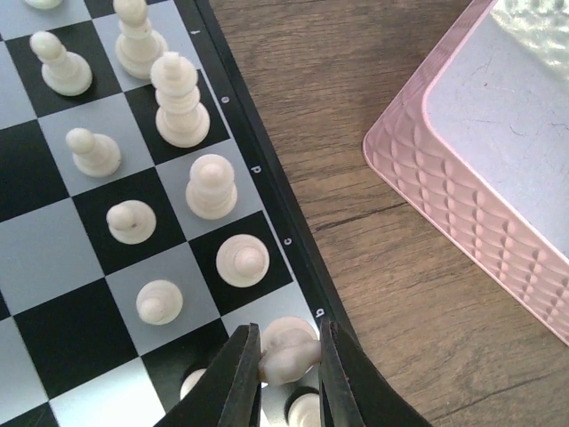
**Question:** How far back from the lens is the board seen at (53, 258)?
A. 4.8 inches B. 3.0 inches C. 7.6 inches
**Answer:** A

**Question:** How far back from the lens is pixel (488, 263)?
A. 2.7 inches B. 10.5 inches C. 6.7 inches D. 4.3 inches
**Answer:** C

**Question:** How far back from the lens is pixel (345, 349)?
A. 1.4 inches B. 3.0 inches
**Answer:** B

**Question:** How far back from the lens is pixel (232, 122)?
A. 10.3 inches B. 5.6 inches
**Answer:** B

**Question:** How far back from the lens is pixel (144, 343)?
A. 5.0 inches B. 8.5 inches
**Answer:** A

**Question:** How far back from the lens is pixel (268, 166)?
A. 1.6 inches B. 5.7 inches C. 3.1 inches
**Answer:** B

